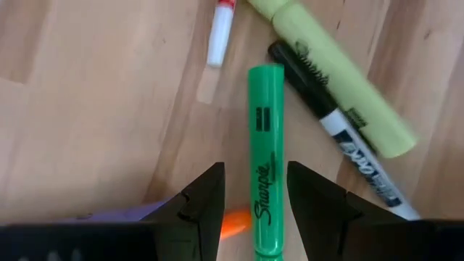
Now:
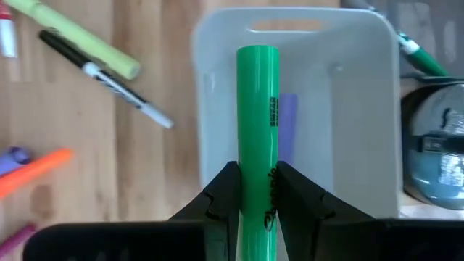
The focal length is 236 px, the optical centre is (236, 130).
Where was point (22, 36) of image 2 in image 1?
[237, 37]
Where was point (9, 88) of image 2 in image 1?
[190, 109]
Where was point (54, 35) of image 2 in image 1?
[294, 51]
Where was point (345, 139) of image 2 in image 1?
out of view
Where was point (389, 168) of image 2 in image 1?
out of view
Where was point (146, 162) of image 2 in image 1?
out of view
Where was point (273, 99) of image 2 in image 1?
moved
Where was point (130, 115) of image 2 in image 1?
hidden
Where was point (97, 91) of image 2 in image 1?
[317, 155]
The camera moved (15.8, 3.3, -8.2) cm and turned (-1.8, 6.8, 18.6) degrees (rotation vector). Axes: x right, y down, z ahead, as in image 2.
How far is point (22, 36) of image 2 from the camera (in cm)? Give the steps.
In image 1: (237, 37)
Lens distortion: small
With the camera's turn undone = (237, 37) rotated by (1.8, -6.8, -18.6) degrees = (177, 36)
Disparity in x = 177 - 22 = 155 px
Pixels from centre = 177 - 236 = -59 px
Depth = (focal length * move right - pixels from centre * move ahead) / disparity = (236 * 15.8 - (-59) * (-8.2)) / 155 = (3728.8 - 483.8) / 155 = 3245 / 155 = 20.9 cm
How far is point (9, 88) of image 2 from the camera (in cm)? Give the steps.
In image 1: (190, 109)
Lens distortion: small
With the camera's turn undone = (190, 109) rotated by (1.8, -6.8, -18.6) degrees = (155, 122)
Disparity in x = 155 - 9 = 146 px
Pixels from centre = 155 - 236 = -81 px
Depth = (focal length * move right - pixels from centre * move ahead) / disparity = (236 * 15.8 - (-81) * (-8.2)) / 146 = (3728.8 - 664.2) / 146 = 3064.6 / 146 = 21.0 cm
